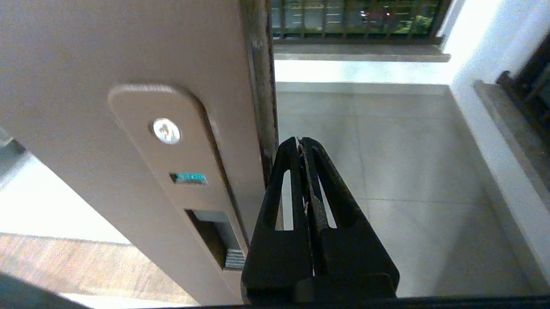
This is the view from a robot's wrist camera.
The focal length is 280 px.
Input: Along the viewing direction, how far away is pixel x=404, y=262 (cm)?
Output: 111.7 cm.
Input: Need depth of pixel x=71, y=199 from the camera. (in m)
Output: 1.294 m.
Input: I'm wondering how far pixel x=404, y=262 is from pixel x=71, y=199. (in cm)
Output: 152.1 cm.
